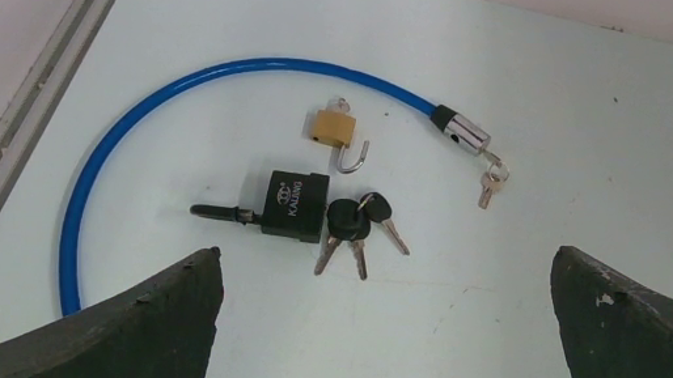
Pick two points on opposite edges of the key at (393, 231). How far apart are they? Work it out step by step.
True span: about 6.3 cm
Edge pixels: (365, 194), (409, 252)
Apparent span = sqrt((409 - 365)^2 + (252 - 194)^2) = 73 px
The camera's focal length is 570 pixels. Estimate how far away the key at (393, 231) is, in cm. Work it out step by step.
Depth = focal length * true span / apparent span = 570 * 6.3 / 73 = 49.2 cm
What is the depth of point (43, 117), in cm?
50.2
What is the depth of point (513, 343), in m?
0.450
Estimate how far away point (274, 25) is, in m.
0.592
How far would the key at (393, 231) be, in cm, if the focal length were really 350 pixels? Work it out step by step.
Depth = focal length * true span / apparent span = 350 * 6.3 / 73 = 30.2 cm
